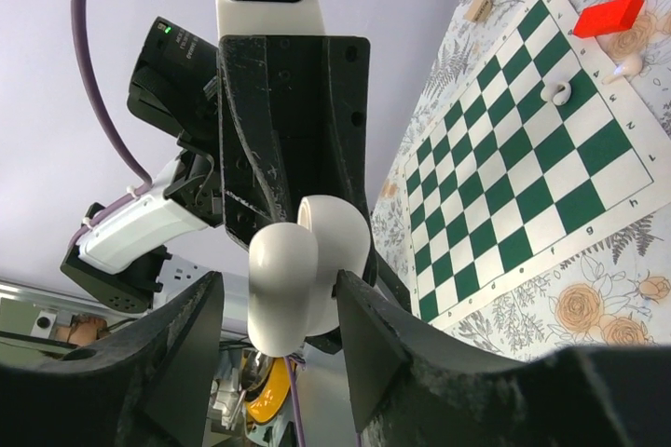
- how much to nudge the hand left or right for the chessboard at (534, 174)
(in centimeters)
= 25.8 to the right
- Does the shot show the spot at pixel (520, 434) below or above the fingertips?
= below
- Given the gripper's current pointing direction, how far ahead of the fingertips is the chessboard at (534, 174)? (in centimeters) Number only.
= 22.1
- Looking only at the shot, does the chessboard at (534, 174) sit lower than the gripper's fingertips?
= no
